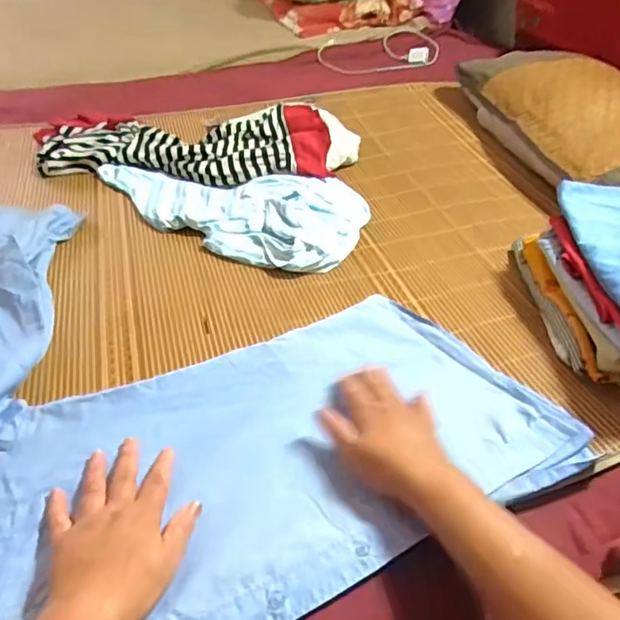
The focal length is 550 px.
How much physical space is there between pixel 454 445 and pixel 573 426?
0.118 meters

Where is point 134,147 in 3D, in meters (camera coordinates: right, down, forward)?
(-0.303, -0.281, 0.942)

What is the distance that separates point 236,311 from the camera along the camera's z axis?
0.685m

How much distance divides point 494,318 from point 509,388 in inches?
4.91

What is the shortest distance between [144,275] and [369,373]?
33.6 centimetres

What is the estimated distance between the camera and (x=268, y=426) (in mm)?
545

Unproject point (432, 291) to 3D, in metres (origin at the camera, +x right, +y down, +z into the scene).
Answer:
(0.167, -0.025, 0.745)

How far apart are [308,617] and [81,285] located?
0.492 meters

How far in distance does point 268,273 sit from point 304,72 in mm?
777

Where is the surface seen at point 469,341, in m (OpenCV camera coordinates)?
(0.195, 0.038, 0.666)

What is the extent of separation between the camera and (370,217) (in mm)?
865

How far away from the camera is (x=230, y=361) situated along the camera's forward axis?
598 mm

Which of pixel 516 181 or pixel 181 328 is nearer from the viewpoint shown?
pixel 181 328

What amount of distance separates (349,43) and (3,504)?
137.5cm

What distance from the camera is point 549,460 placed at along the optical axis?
0.517m

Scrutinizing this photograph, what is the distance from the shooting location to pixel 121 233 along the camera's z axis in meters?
0.803

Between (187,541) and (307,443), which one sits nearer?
(187,541)

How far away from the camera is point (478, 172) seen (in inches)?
40.24

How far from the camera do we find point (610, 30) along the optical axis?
1140 mm

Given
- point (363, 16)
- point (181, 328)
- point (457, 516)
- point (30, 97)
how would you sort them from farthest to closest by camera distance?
point (363, 16) → point (30, 97) → point (181, 328) → point (457, 516)

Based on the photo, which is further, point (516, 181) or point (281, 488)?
point (516, 181)

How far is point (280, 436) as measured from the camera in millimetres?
538

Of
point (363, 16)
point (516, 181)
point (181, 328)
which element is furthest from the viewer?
point (363, 16)
